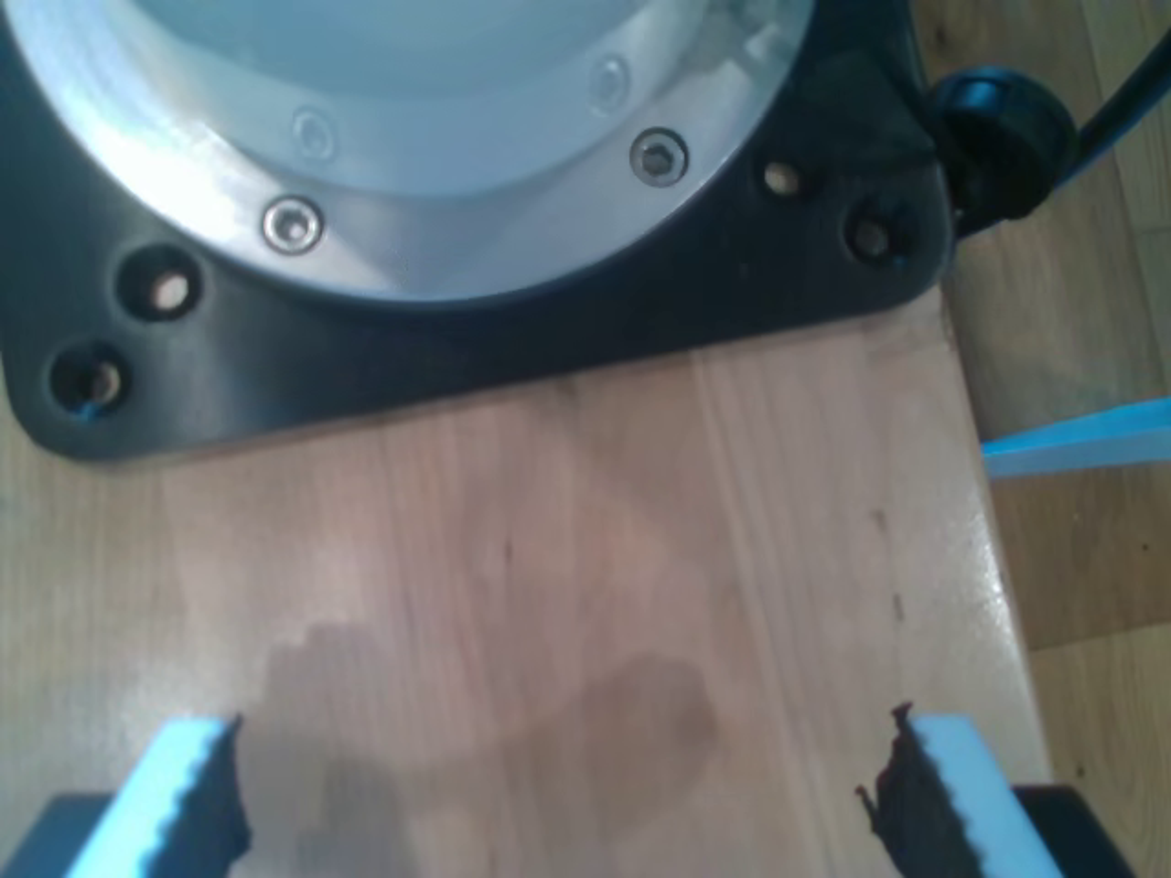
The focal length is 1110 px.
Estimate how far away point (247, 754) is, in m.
0.172
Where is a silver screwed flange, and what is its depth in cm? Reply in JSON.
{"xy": [423, 165], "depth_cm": 12.1}
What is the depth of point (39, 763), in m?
0.169
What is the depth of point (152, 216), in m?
0.160
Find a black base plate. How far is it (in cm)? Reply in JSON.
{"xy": [460, 366], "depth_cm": 17.3}
